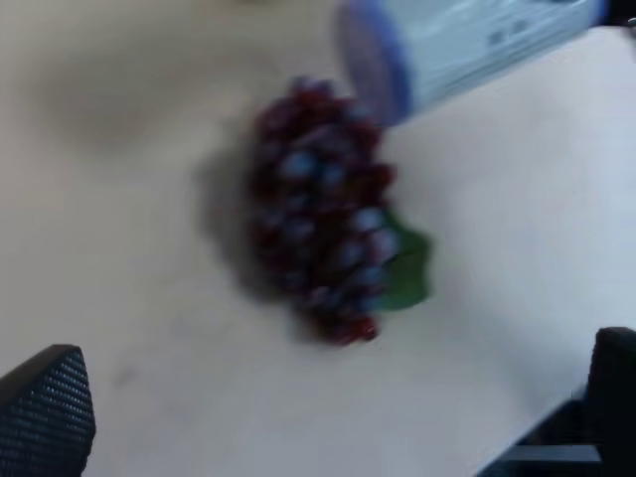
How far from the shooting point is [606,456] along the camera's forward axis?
0.115 metres

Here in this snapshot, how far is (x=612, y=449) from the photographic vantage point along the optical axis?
0.112m

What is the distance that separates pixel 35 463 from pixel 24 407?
0.035 ft

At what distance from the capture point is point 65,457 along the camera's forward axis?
10.9cm

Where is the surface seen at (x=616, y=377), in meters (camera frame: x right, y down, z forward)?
(0.053, 0.025, 0.110)

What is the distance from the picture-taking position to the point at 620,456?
0.110m

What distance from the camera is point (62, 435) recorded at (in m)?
0.108

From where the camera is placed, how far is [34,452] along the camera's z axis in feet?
0.325

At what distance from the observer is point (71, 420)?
11.1 centimetres

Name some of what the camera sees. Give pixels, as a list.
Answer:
- can (457, 41)

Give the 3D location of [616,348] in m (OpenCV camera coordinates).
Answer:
(0.053, 0.020, 0.110)

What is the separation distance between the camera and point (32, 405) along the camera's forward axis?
0.322 ft
